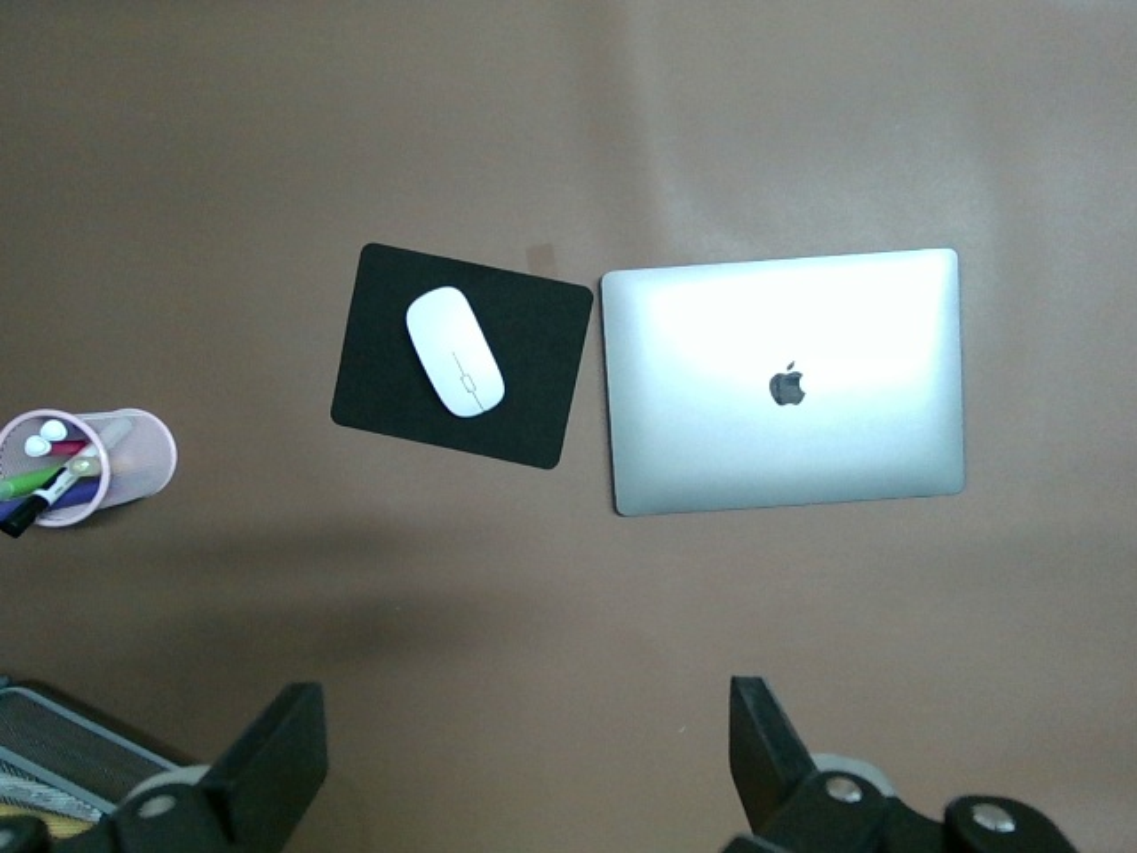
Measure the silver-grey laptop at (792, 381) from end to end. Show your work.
Physical size ~ 30.2 cm
Edges: (607, 394), (960, 370)
Size in pixels = sqrt((960 - 607)**2 + (394 - 370)**2) = 354 px
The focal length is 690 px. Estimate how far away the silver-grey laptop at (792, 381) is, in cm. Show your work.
Distance from the camera = focal length * physical size / size in pixels = 690 * 30.2 / 354 = 58.9 cm
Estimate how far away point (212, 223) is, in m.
0.60
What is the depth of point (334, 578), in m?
0.62
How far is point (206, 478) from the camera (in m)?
0.62
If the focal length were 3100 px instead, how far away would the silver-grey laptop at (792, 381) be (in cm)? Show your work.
Distance from the camera = focal length * physical size / size in pixels = 3100 * 30.2 / 354 = 264.5 cm
